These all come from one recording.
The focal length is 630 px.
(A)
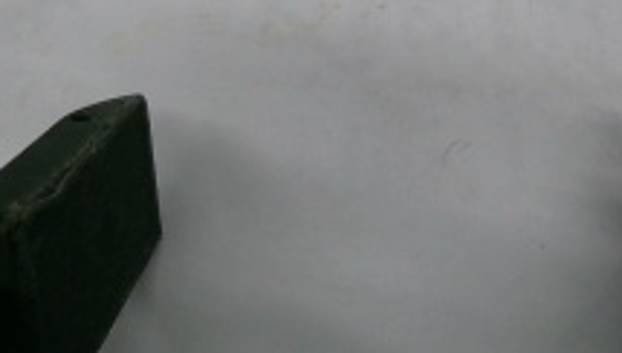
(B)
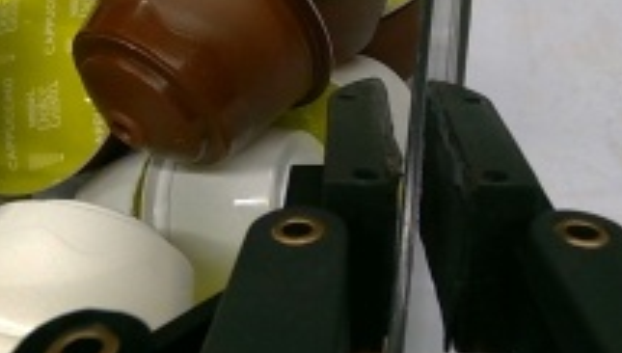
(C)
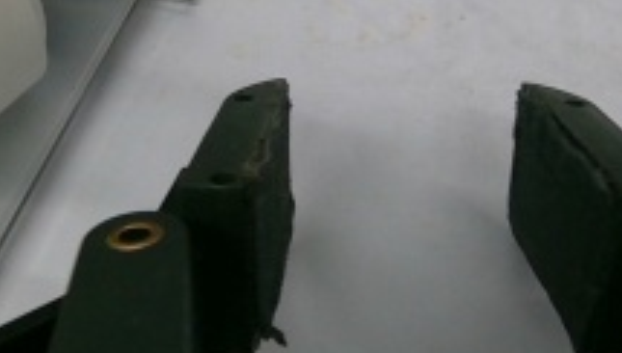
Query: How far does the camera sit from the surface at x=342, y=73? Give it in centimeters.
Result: Around 13.2 centimeters.
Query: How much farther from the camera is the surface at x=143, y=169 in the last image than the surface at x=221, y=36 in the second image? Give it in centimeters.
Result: 2.8 centimeters.
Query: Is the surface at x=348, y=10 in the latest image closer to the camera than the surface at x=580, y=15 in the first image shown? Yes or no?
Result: No.
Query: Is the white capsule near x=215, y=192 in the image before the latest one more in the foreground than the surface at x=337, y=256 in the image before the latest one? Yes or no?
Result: No.
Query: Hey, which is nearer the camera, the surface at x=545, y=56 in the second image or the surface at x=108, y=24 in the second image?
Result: The surface at x=108, y=24 in the second image.
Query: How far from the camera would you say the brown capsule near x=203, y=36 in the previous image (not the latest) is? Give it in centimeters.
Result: Around 9.8 centimeters.
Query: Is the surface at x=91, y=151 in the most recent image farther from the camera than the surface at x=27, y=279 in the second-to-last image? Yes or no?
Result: Yes.
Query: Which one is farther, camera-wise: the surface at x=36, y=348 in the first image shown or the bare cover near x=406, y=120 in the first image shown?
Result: The bare cover near x=406, y=120 in the first image shown.
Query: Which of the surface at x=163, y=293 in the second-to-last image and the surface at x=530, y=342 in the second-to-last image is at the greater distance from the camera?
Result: The surface at x=163, y=293 in the second-to-last image.
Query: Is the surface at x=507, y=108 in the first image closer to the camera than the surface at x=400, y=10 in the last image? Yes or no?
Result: Yes.
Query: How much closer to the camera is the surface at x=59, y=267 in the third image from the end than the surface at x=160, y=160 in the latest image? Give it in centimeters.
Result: 5.9 centimeters.
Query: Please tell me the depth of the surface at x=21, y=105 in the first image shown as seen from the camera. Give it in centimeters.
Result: Around 11.3 centimeters.
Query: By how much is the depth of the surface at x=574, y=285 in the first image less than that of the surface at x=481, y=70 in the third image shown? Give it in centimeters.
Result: 3.0 centimeters.
